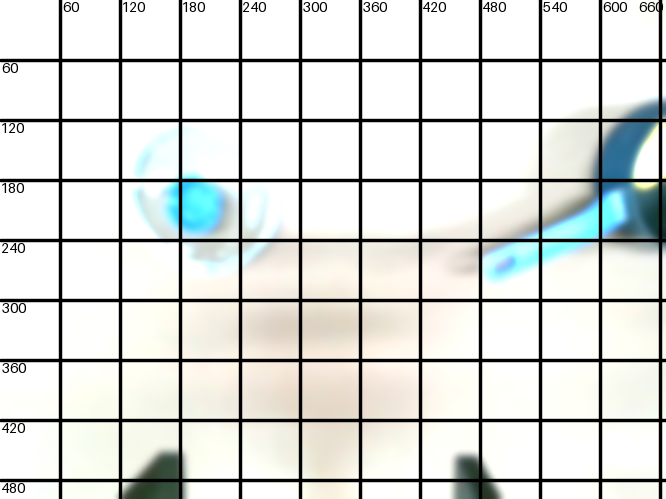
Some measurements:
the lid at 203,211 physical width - 17.1 centimeters.
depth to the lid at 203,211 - 49.3 centimeters.
